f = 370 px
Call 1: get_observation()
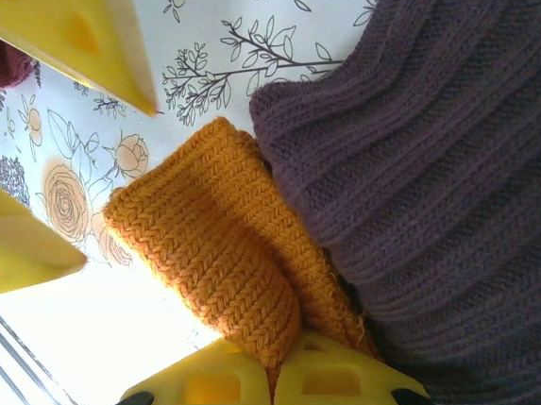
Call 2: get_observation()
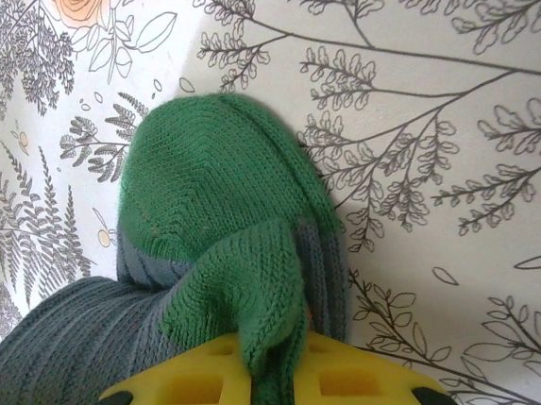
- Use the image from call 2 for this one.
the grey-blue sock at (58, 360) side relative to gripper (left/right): Left.
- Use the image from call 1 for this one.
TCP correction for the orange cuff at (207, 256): Left by 1.4 cm; up by 3.0 cm.
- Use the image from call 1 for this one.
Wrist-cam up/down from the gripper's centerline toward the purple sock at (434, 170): Up.
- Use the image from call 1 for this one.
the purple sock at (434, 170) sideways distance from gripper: Right by 2.8 cm.
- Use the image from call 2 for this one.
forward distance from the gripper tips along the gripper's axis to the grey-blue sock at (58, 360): 0.5 cm.
